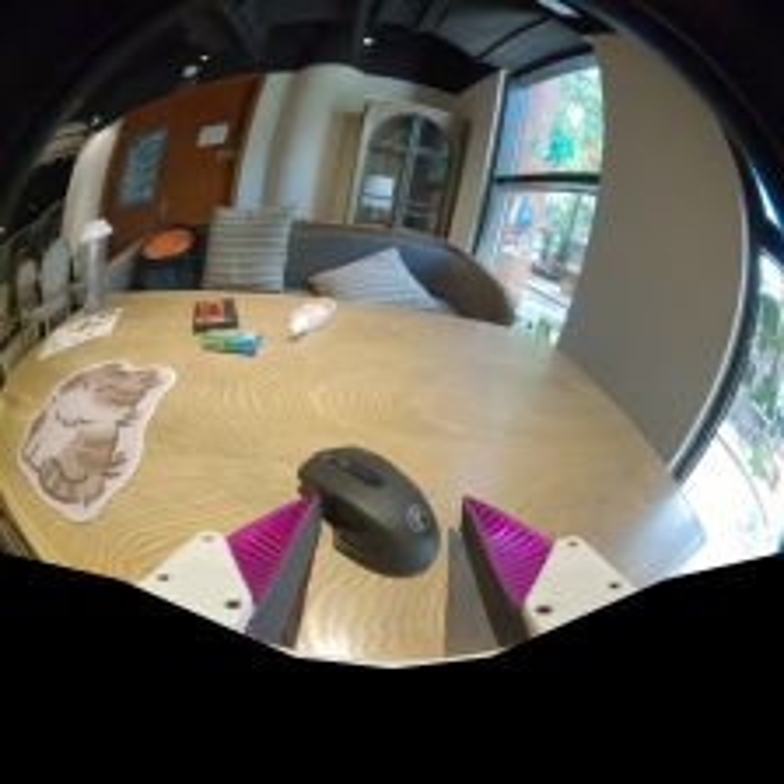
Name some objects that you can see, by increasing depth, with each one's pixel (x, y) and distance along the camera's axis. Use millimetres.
black computer mouse: [379, 519], 165 mm
blue green small package: [225, 341], 366 mm
black red box: [211, 316], 427 mm
white glue bottle: [316, 313], 484 mm
black orange trash bin: [166, 257], 972 mm
striped pillow: [246, 250], 1198 mm
striped pillow: [383, 278], 1272 mm
gray sofa: [460, 285], 1377 mm
glass door cabinet: [407, 162], 1881 mm

